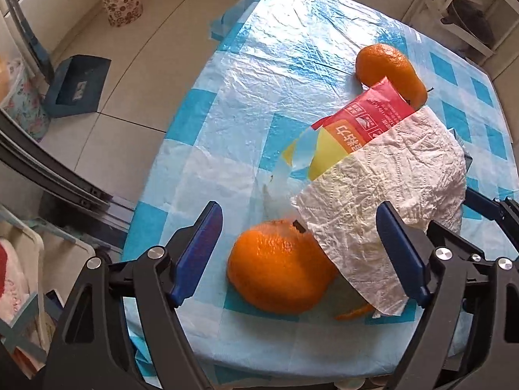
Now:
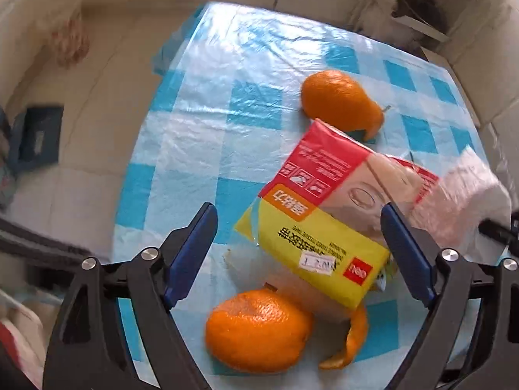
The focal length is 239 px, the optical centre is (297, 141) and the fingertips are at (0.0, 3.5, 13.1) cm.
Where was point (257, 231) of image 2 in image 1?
[313, 156]
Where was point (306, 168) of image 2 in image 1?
[372, 115]
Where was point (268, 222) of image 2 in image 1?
[324, 149]
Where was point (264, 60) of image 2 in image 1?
[324, 29]
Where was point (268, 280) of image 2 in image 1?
[299, 219]
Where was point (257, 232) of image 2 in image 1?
[313, 156]
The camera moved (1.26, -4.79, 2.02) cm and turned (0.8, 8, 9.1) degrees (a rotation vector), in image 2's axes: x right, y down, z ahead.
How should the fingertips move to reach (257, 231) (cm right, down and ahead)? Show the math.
Same point in image 1: (313, 156)
Lens distortion: too large to triangulate
Depth ≈ 15.1 cm
Right of the camera ≈ -2.7 cm
Down from the camera ≈ 6.0 cm
From the fingertips = (right, down, depth) - fingertips = (-2.7, 6.0, 15.1) - (0.0, 3.5, 13.1) = (-2.7, 2.5, 2.0) cm
Between the fingers? no
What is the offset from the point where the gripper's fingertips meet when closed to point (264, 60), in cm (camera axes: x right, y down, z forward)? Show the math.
Same point in image 1: (324, 29)
Lens distortion: too large to triangulate
Depth ≈ 28.1 cm
Right of the camera ≈ -4.1 cm
Down from the camera ≈ -10.1 cm
From the fingertips = (right, down, depth) - fingertips = (-4.1, -10.1, 28.1) - (0.0, 3.5, 13.1) = (-4.1, -13.6, 15.0) cm
Between the fingers? no
